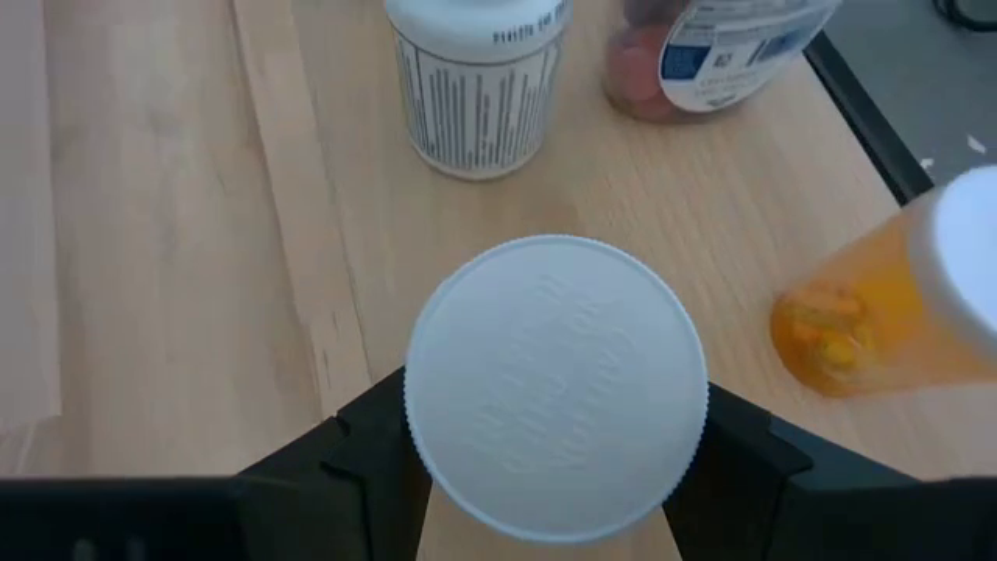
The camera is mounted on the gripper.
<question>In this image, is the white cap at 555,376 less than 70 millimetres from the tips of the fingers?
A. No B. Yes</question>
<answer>B</answer>
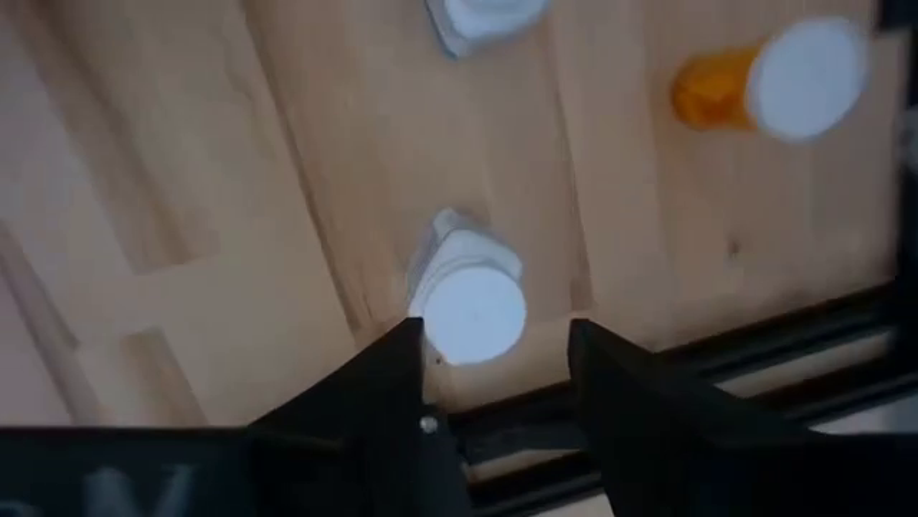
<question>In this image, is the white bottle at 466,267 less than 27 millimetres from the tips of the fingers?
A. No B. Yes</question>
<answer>A</answer>
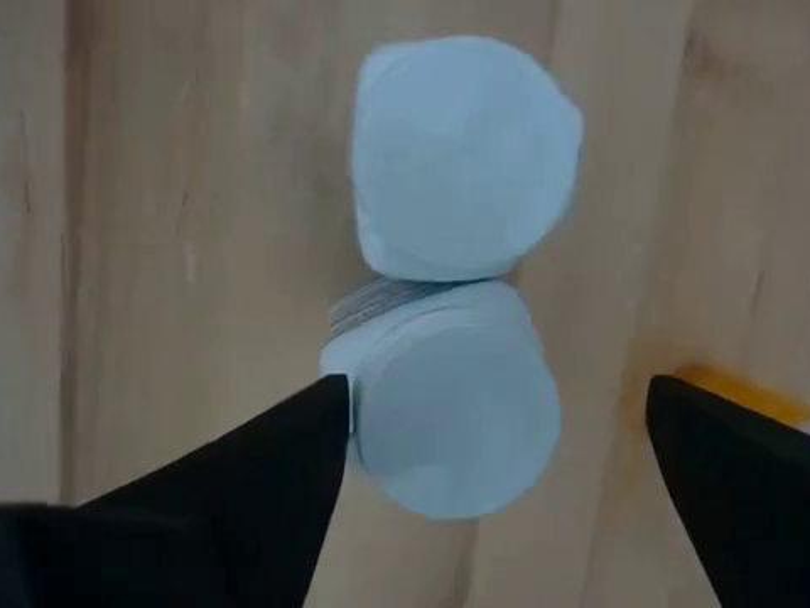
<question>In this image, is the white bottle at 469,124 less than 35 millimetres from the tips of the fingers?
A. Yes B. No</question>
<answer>B</answer>
